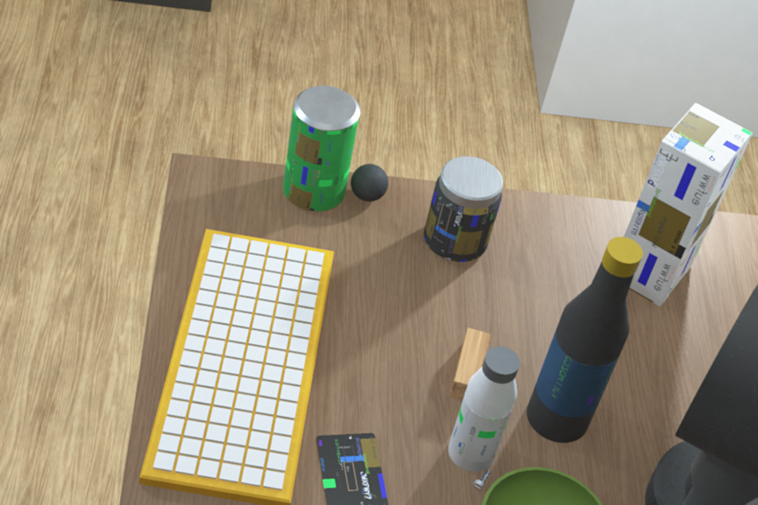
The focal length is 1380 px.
Question: Camera distance of the spot at (564, 111)? Roughly is fine.
Answer: 2.6 metres.

Question: For this image, determine the depth of the can located at (320, 147). Roughly is fine.
Answer: 1.4 metres.

Question: Let me know the depth of the jar located at (463, 209). Roughly is fine.
Answer: 1.4 metres.

